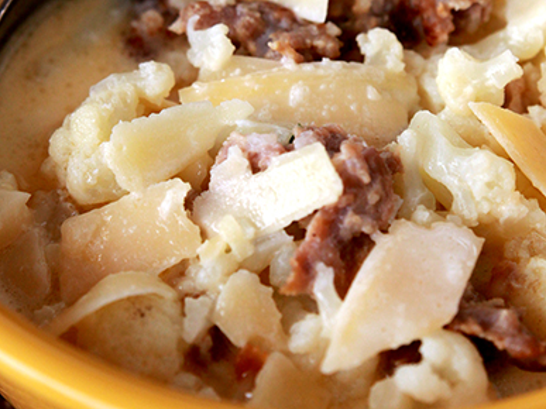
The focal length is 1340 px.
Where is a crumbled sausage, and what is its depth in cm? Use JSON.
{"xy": [264, 30], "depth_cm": 24.4}
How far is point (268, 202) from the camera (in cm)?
21.0
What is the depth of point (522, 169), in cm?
21.7
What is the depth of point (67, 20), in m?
0.259
